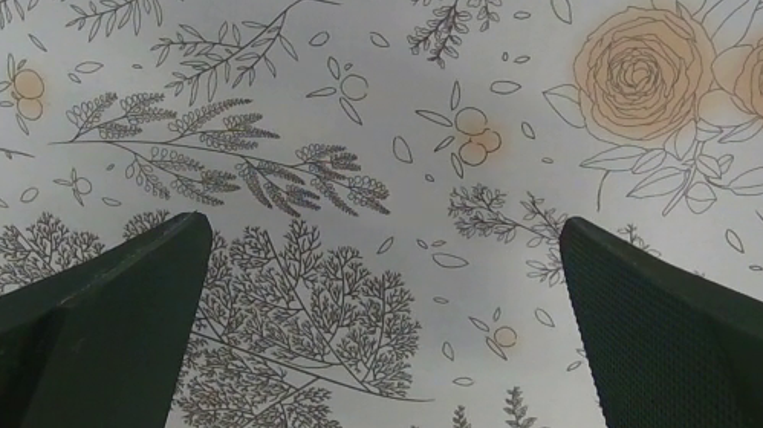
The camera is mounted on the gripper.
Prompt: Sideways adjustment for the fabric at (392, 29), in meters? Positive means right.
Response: +0.003

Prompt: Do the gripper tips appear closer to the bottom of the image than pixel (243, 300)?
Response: no

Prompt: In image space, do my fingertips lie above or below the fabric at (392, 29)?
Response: below

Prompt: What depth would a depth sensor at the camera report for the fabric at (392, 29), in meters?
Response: 0.178

